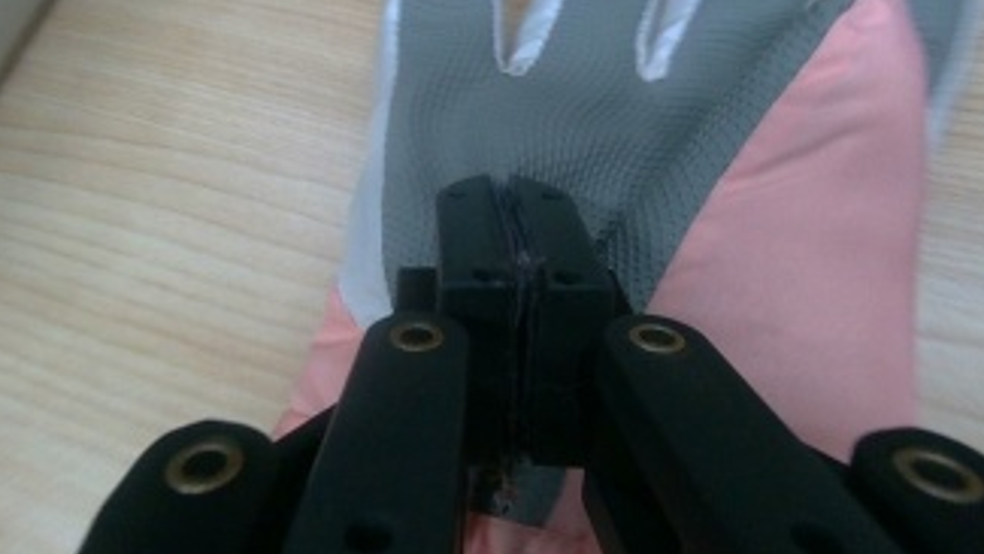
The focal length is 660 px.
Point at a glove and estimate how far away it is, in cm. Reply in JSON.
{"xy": [719, 101], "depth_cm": 13.2}
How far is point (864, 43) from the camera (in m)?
0.12
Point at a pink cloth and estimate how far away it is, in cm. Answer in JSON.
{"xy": [788, 280], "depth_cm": 10.7}
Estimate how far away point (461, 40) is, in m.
0.14
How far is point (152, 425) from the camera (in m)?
0.15
